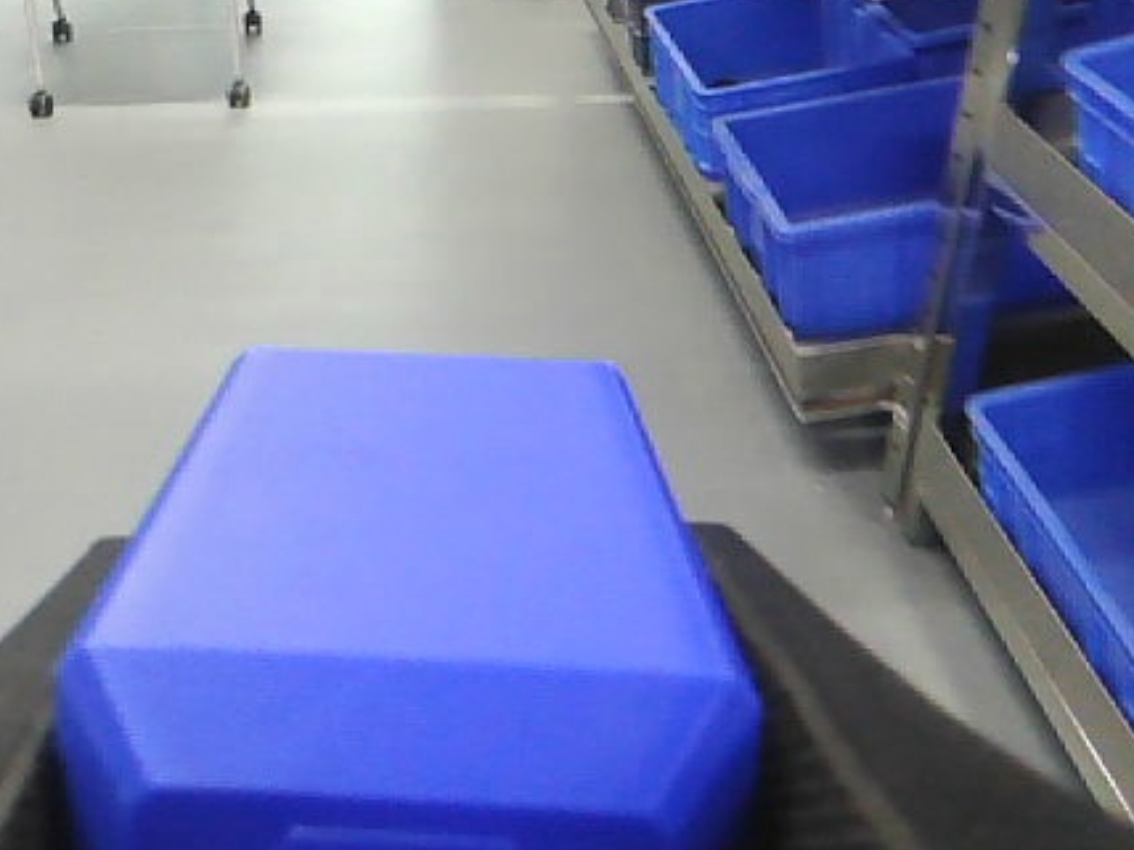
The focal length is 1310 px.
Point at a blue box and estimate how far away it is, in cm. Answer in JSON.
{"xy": [409, 687], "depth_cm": 8.4}
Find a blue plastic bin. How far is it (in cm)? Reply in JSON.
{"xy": [1114, 496], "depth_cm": 142.2}
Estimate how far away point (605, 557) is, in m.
0.099
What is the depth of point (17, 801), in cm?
7.8
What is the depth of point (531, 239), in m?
2.321
